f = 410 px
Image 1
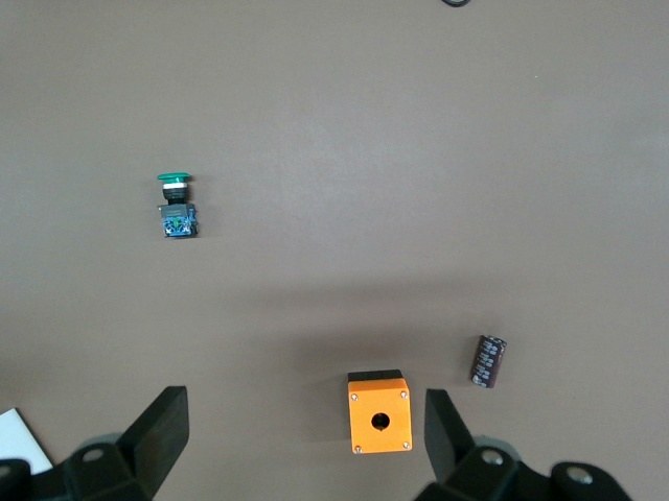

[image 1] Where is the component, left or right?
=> Left.
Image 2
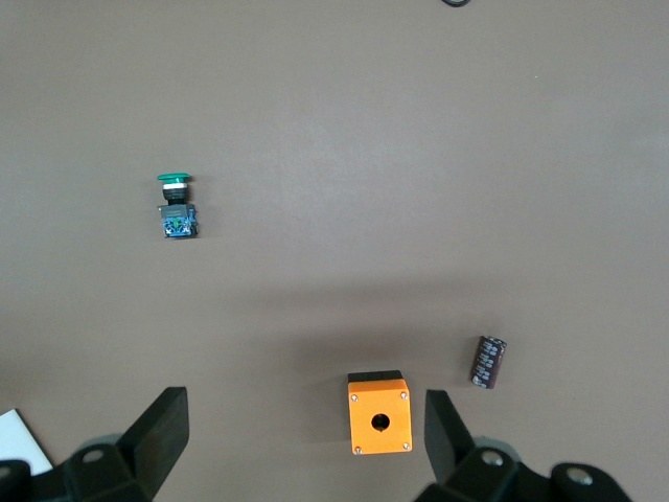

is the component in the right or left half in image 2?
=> Left.
